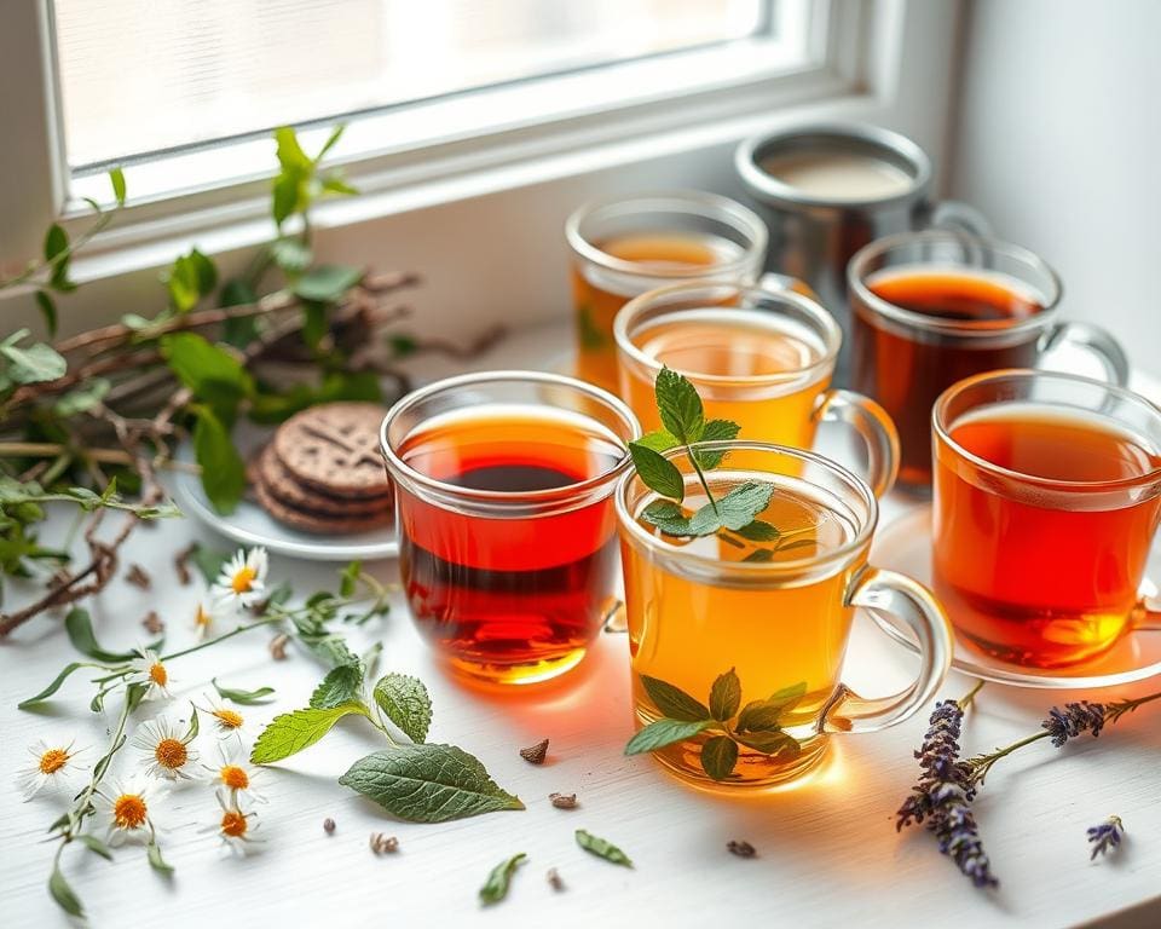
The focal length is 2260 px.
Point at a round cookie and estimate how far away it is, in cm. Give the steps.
Position in the image: (319, 518)
Edge pixels: (258, 501), (390, 524)
Size in pixels = sqrt((390 - 258)^2 + (524 - 501)^2) = 134 px
True size ≈ 4.8 cm
Distance from the camera = focal length * true size / size in pixels = 2260 * 4.8 / 134 = 81.0 cm
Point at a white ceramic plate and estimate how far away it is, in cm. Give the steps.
Position in the image: (272, 529)
Edge pixels: (178, 478), (396, 555)
Size in pixels = sqrt((396 - 178)^2 + (555 - 478)^2) = 231 px
True size ≈ 8.4 cm
Distance from the camera = focal length * true size / size in pixels = 2260 * 8.4 / 231 = 82.2 cm
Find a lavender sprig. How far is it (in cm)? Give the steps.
Position in the image: (948, 792)
Edge pixels: (936, 705), (975, 884)
Size in pixels = sqrt((975 - 936)^2 + (884 - 705)^2) = 183 px
True size ≈ 5.7 cm
Distance from the camera = focal length * true size / size in pixels = 2260 * 5.7 / 183 = 70.4 cm
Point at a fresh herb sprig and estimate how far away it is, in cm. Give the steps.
Position in the image: (720, 723)
Edge pixels: (642, 728), (783, 723)
Size in pixels = sqrt((783 - 642)^2 + (728 - 723)^2) = 141 px
True size ≈ 4.3 cm
Distance from the camera = focal length * true size / size in pixels = 2260 * 4.3 / 141 = 68.9 cm
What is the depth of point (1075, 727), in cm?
72.9
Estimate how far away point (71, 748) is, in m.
0.718
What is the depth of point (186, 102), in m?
0.865
